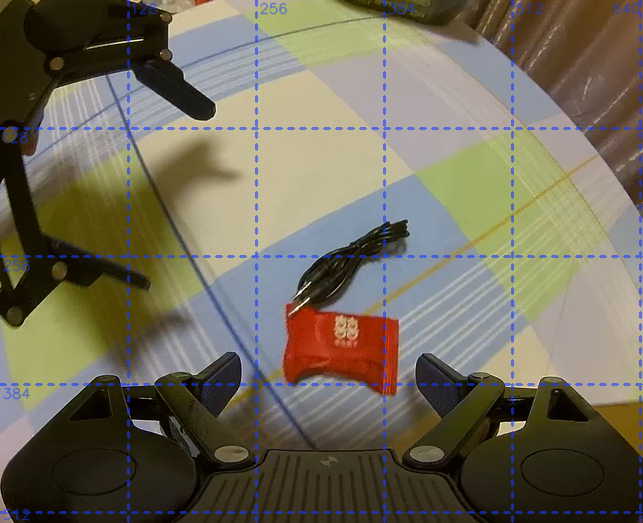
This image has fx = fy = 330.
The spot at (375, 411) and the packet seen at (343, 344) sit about 4.5 cm from each other.
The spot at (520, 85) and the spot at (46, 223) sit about 51.8 cm from each other.
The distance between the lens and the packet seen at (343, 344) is 18.1 cm.
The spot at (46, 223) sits 19.6 cm from the camera.
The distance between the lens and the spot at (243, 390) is 17.6 cm.
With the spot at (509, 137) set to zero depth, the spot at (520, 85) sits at 4.5 cm.
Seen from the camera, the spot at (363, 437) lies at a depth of 17.2 cm.
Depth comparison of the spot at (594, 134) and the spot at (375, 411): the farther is the spot at (594, 134).
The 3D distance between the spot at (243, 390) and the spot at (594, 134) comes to 134.6 cm.
